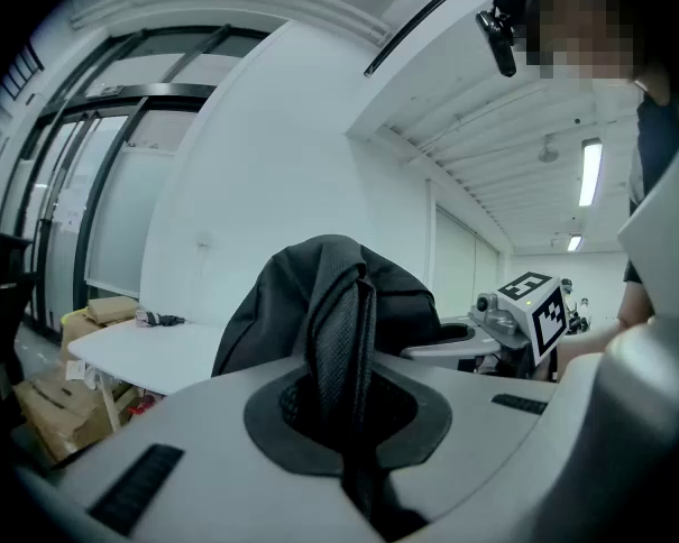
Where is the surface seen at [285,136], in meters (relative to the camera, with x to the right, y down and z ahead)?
(-0.402, -1.014, 1.035)

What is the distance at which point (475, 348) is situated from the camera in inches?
5.47

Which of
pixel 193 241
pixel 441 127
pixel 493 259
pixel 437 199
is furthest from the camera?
pixel 493 259

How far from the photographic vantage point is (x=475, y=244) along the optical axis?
2648mm

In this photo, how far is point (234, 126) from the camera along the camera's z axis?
0.872 m

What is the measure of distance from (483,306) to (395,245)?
1.382 m

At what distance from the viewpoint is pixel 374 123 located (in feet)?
3.600

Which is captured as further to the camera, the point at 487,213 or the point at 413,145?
the point at 487,213

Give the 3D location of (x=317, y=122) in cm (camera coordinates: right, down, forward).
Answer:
(-18.5, -123.9, 113.2)

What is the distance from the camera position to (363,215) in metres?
1.332

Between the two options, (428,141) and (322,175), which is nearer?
(322,175)

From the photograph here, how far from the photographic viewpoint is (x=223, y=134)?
0.847 m

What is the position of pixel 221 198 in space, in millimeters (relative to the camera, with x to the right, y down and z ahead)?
(-737, -461, 884)

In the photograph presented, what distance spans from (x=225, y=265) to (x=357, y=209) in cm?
103.6

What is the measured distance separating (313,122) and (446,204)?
6.463 feet

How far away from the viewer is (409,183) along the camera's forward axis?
1.601 metres

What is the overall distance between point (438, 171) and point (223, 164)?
215.8cm

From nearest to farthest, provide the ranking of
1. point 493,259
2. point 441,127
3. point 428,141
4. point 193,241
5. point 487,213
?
1. point 193,241
2. point 441,127
3. point 428,141
4. point 487,213
5. point 493,259

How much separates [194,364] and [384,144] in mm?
2183

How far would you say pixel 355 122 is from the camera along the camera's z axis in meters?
1.119

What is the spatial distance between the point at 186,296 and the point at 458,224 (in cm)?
331.3

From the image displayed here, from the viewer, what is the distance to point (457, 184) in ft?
6.169

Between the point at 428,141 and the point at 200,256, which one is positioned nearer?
the point at 200,256
